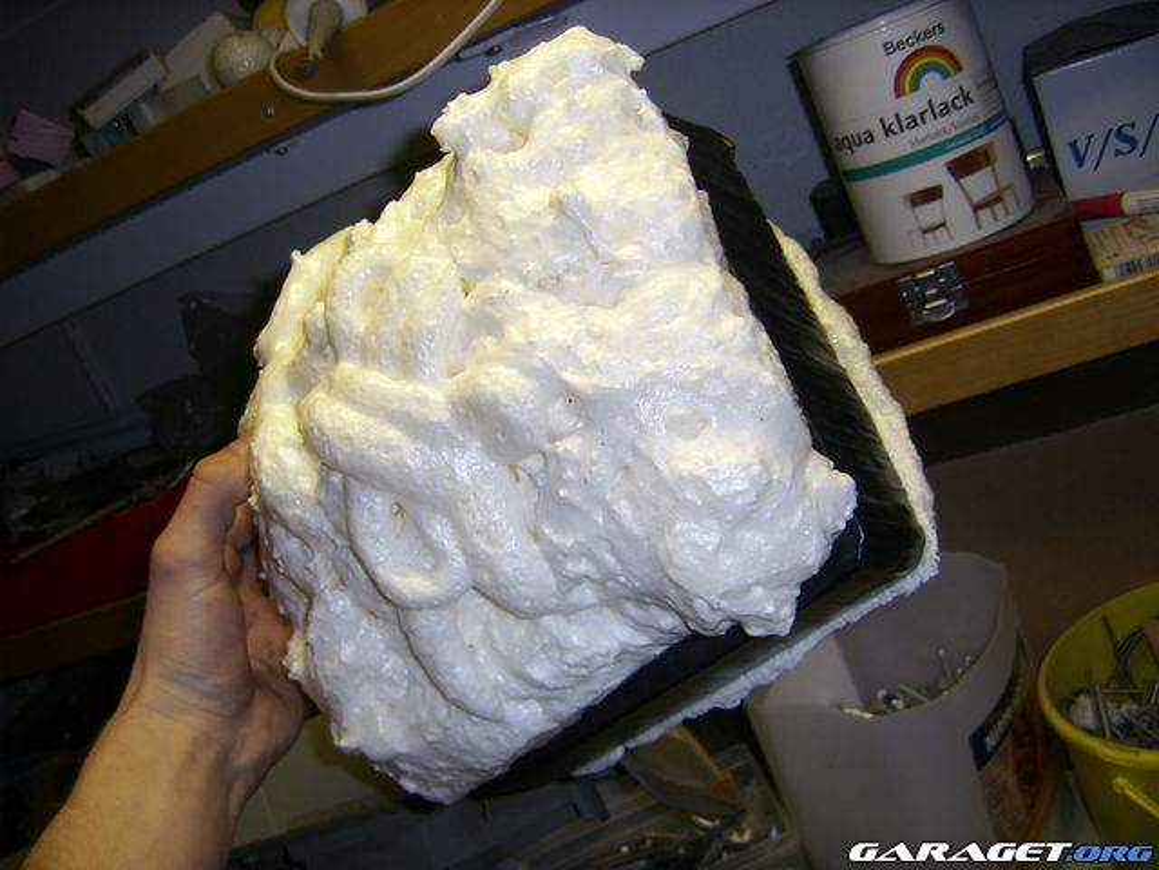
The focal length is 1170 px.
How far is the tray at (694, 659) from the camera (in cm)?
46.5
